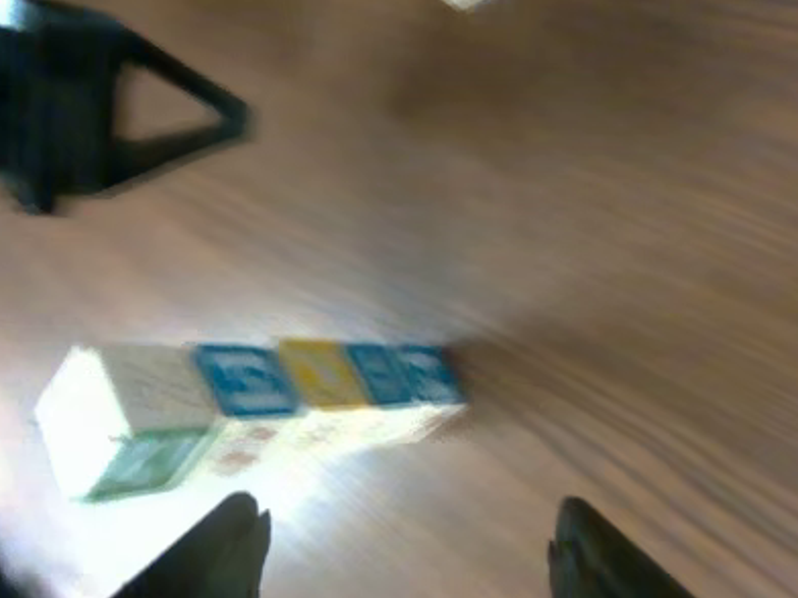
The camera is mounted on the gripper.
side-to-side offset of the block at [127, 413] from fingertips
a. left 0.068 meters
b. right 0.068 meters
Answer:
a
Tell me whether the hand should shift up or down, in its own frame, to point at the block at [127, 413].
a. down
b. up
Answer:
a
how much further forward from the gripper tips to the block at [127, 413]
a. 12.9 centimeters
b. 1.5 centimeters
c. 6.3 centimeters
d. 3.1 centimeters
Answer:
c
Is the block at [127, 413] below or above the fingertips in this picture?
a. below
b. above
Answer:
b
